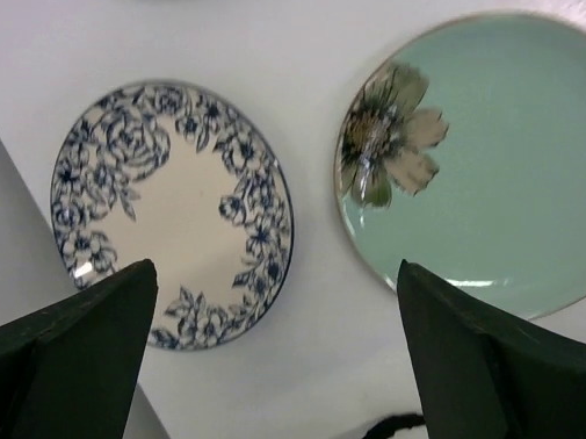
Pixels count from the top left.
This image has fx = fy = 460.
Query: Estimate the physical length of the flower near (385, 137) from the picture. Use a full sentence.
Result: The overall length of the flower near (385, 137) works out to 9.7cm.
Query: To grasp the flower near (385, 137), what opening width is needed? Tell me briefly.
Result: The width of the flower near (385, 137) is 6.3cm.
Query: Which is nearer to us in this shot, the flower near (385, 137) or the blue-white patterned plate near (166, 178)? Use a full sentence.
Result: Of the flower near (385, 137) and the blue-white patterned plate near (166, 178), the shallower in depth is the flower.
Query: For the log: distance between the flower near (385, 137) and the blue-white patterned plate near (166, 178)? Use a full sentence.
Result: The blue-white patterned plate near (166, 178) lies at a distance from the flower near (385, 137) of about 17.8cm.
